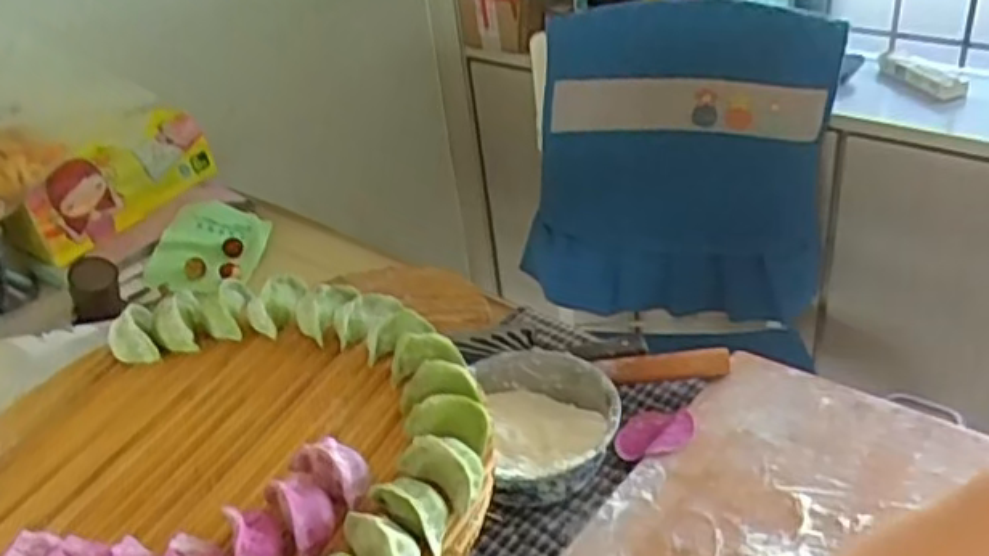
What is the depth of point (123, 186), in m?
1.212
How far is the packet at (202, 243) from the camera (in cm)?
122.1
